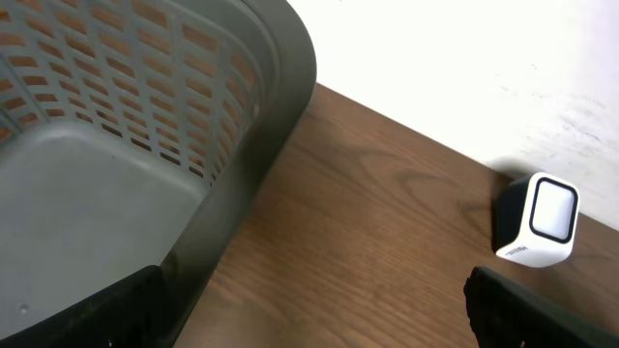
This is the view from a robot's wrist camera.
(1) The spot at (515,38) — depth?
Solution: 0.360 meters.
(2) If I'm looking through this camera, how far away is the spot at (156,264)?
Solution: 0.347 meters.
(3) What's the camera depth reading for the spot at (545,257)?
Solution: 0.449 meters.
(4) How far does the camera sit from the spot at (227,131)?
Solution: 0.254 meters.
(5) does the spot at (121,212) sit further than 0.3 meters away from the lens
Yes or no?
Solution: Yes.
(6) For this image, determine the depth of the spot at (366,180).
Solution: 0.471 meters.
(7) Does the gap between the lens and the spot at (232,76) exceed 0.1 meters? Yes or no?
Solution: Yes.
